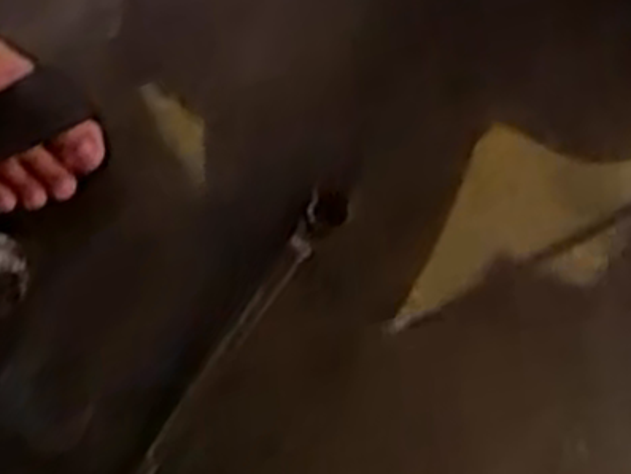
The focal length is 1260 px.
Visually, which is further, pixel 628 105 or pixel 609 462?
pixel 628 105

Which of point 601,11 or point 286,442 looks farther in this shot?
point 601,11

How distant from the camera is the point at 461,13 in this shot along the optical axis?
859 mm

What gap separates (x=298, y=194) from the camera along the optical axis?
2.621 feet

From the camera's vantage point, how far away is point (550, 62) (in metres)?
0.846

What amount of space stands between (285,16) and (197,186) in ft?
0.457

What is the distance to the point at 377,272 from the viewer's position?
79.3 cm

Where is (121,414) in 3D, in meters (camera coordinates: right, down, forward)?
(-0.118, 0.108, 0.769)

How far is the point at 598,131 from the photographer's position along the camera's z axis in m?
0.826

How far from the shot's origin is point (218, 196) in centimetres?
80.5

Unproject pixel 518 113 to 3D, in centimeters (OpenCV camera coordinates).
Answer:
(13.4, -8.1, 83.2)

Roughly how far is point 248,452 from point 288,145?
20.0cm

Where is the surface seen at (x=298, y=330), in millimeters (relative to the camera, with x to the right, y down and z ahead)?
(-11, 57, 769)

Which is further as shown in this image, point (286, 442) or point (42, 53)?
point (42, 53)

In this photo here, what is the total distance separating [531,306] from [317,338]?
13.7 centimetres

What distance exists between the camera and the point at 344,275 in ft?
2.580

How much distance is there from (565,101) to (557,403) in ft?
0.666

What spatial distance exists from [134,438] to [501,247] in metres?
0.258

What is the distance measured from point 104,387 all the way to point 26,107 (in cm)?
19.0

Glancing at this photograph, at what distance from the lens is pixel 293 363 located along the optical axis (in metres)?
0.762

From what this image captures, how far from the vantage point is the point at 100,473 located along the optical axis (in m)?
0.755
